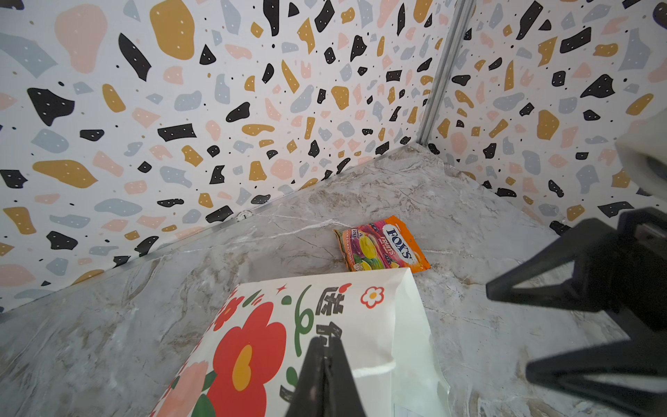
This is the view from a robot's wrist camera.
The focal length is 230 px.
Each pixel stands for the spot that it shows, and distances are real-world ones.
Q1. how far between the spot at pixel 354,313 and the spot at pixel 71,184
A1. 47.5 centimeters

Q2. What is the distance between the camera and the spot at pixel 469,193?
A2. 60.4 centimeters

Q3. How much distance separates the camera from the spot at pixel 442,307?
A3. 41.4 centimeters

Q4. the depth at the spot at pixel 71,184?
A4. 35.8 centimeters

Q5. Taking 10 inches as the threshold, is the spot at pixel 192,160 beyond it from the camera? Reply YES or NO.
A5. YES

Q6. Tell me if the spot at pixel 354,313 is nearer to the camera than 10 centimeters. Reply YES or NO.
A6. NO

